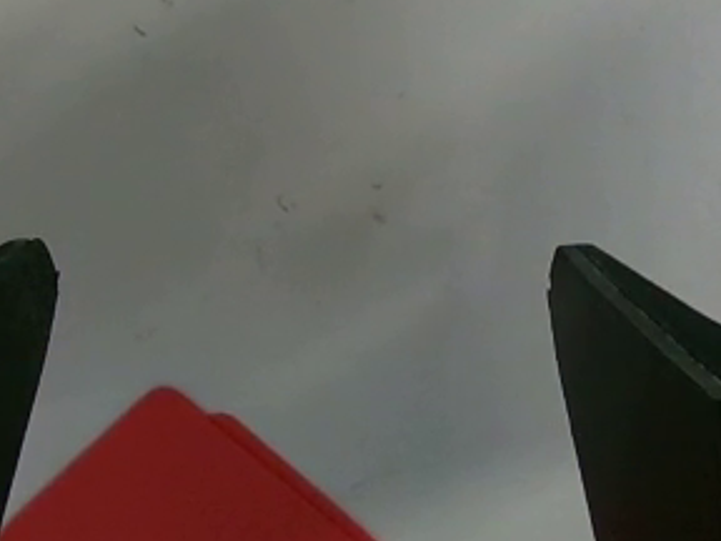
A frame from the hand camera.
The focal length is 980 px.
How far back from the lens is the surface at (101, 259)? approx. 20.4 cm
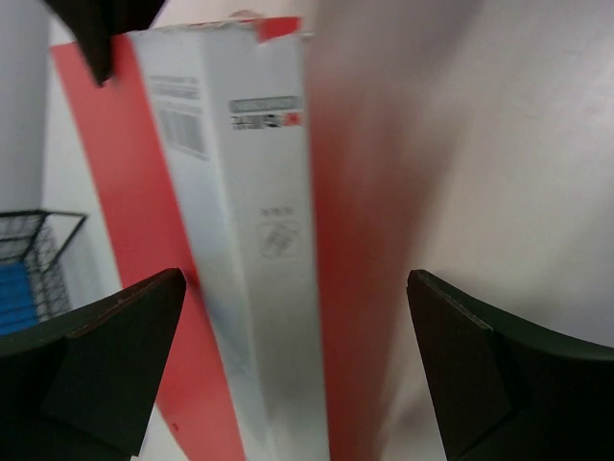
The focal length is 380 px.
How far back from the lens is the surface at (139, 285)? approx. 12.0 cm
